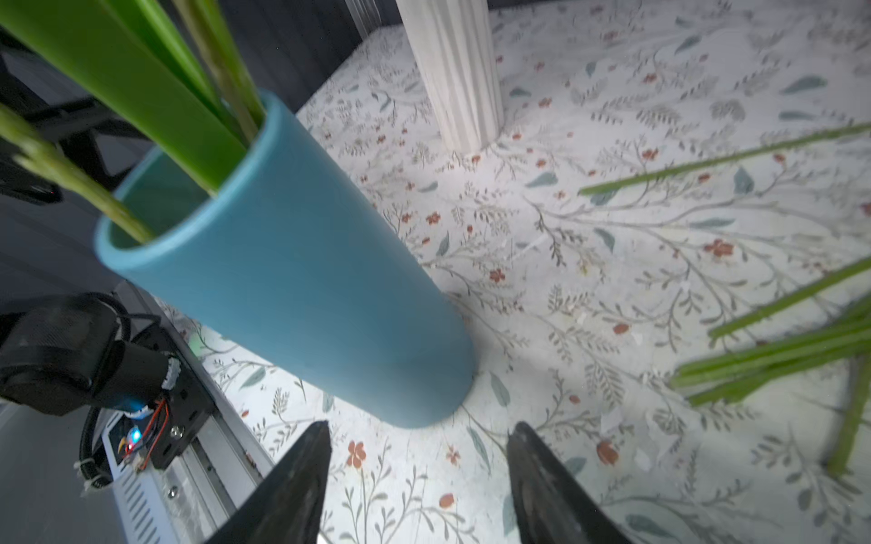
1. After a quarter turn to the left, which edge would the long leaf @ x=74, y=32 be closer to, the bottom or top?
bottom
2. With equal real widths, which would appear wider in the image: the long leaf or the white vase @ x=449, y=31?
the long leaf
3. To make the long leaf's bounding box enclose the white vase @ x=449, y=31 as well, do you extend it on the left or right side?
right
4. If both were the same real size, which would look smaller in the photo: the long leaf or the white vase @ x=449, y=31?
the white vase
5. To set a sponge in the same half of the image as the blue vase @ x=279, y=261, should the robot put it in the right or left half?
left
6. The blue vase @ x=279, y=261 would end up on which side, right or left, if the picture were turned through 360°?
left
